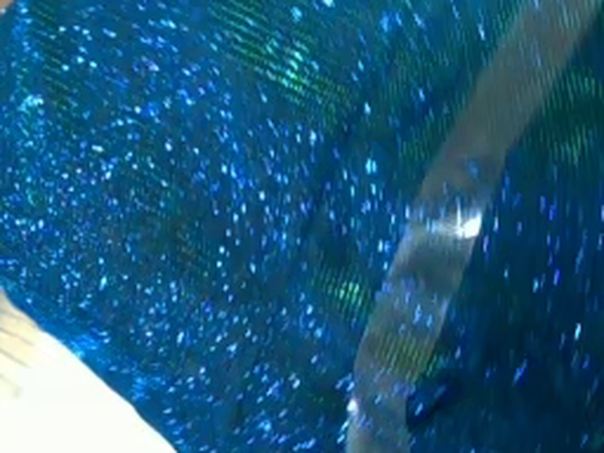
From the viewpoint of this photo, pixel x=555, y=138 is 13.0 cm away.
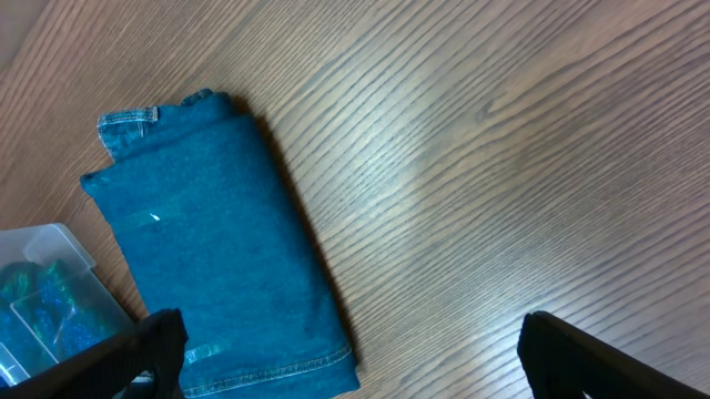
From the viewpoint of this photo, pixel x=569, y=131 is 29.2 cm away.
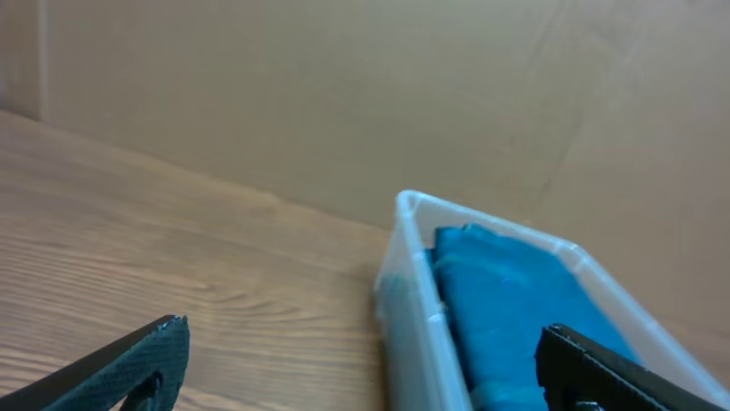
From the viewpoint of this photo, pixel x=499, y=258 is 39.8 cm away.
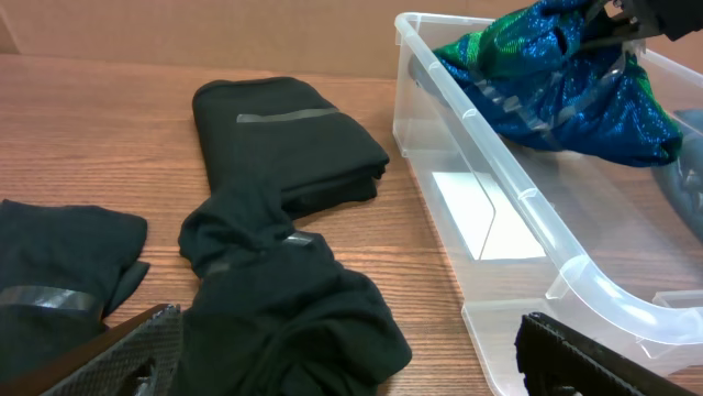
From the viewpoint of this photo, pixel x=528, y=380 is 9.0 cm away.
